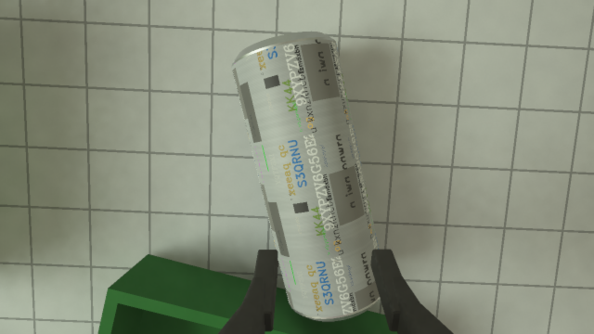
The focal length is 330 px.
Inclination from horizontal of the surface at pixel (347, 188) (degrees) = 34
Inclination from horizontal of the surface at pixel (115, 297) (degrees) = 0
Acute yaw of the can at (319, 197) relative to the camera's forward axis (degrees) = 9
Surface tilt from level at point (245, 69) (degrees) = 44
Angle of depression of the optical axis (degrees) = 83
